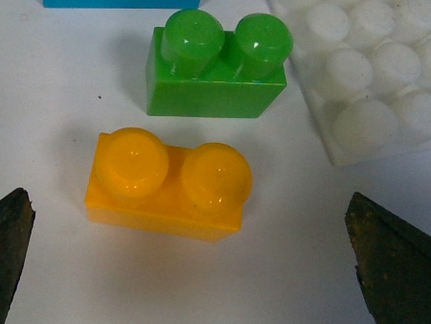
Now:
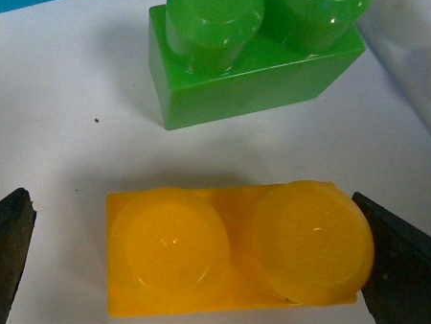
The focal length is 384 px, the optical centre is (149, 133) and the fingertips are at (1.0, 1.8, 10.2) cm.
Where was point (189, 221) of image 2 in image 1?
[148, 146]
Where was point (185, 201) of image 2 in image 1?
[148, 136]
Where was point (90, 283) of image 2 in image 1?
[73, 202]
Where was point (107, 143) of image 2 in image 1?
[104, 114]
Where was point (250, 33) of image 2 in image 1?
[212, 55]
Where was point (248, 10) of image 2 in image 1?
[213, 40]
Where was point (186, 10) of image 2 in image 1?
[176, 32]
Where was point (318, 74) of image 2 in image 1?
[256, 96]
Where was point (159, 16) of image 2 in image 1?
[159, 33]
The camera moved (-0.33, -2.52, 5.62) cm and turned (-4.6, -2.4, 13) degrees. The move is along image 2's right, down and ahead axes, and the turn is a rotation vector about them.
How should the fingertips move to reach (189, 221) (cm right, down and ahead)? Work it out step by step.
Same point in image 1: (148, 146)
Lens distortion: small
With the camera's turn undone = (148, 146) rotated by (4.6, 2.4, -13) degrees = (163, 113)
Parallax in y = 113 - 221 = -108 px
Pixels from centre = 113 - 133 = -20 px
Depth = (focal length * move down - pixels from centre * move ahead) / parallax = (384 * (-2.52) - (-20) * 5.62) / (-108) = (-967.68 - (-112.4)) / (-108) = -855.28 / (-108) = 7.9 cm
Right of the camera = (x - centre x) * depth / focal length = (189 - 149) * 7.9 / 384 = 0.8 cm
Down from the camera = (y - centre y) * depth / focal length = (221 - 133) * 7.9 / 384 = 1.8 cm
Offset = (right, down, depth) - fingertips = (0.8, 1.8, 7.9) - (1.0, 1.8, 10.2) = (-0.2, 0.0, -2.3) cm
Between the fingers? maybe
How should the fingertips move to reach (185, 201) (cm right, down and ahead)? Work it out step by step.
Same point in image 1: (148, 136)
Lens distortion: small
With the camera's turn undone = (148, 136) rotated by (4.6, 2.4, -13) degrees = (161, 104)
Parallax in y = 104 - 201 = -97 px
Pixels from centre = 104 - 133 = -29 px
Depth = (focal length * move down - pixels from centre * move ahead) / parallax = (384 * (-2.52) - (-29) * 5.62) / (-97) = (-967.68 - (-162.98)) / (-97) = -804.7 / (-97) = 8.3 cm
Right of the camera = (x - centre x) * depth / focal length = (185 - 149) * 8.3 / 384 = 0.8 cm
Down from the camera = (y - centre y) * depth / focal length = (201 - 133) * 8.3 / 384 = 1.5 cm
Offset = (right, down, depth) - fingertips = (0.8, 1.5, 8.3) - (1.0, 1.8, 10.2) = (-0.2, -0.3, -1.9) cm
Between the fingers? maybe
